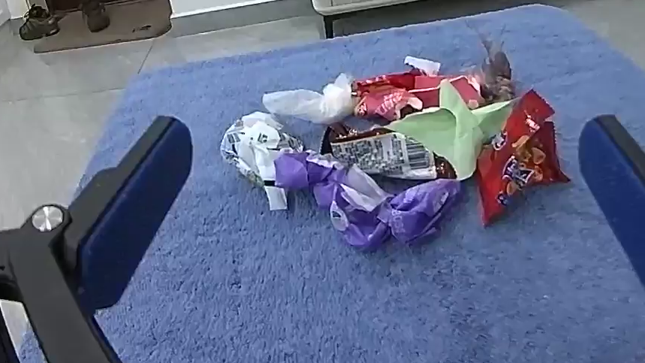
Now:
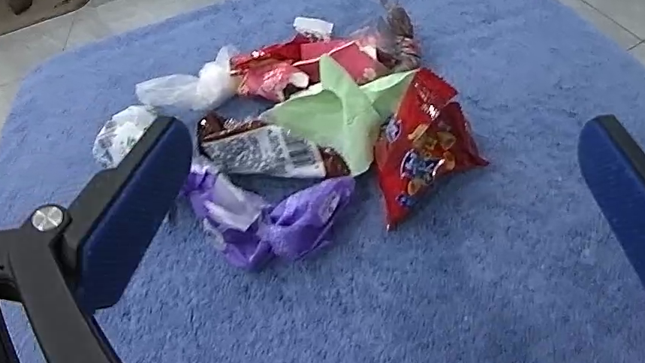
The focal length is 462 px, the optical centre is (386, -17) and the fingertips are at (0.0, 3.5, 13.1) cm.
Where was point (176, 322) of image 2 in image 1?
[287, 291]
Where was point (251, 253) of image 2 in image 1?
[369, 233]
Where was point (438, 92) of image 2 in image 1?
[539, 111]
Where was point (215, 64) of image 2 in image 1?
[336, 86]
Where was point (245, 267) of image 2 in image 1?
[361, 246]
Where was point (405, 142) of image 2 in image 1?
[509, 149]
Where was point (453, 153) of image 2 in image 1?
[541, 168]
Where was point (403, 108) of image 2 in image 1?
[510, 121]
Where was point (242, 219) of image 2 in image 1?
[370, 201]
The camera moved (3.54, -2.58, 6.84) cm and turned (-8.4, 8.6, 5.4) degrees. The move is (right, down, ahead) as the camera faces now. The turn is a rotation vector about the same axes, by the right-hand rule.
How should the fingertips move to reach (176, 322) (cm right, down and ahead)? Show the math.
In image 1: (287, 291)
Lens distortion: too large to triangulate
Depth ≈ 18.7 cm
Right of the camera ≈ -11.7 cm
Down from the camera ≈ 18.9 cm
Offset = (right, down, depth) - fingertips = (-11.7, 18.9, 18.7) - (0.0, 3.5, 13.1) = (-11.7, 15.4, 5.6) cm
Between the fingers? no
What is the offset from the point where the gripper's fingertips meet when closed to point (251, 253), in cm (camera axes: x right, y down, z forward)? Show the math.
In image 1: (369, 233)
Lens distortion: too large to triangulate
Depth ≈ 21.3 cm
Right of the camera ≈ -7.4 cm
Down from the camera ≈ 14.7 cm
Offset = (right, down, depth) - fingertips = (-7.4, 14.7, 21.3) - (0.0, 3.5, 13.1) = (-7.4, 11.2, 8.2) cm
Between the fingers? no
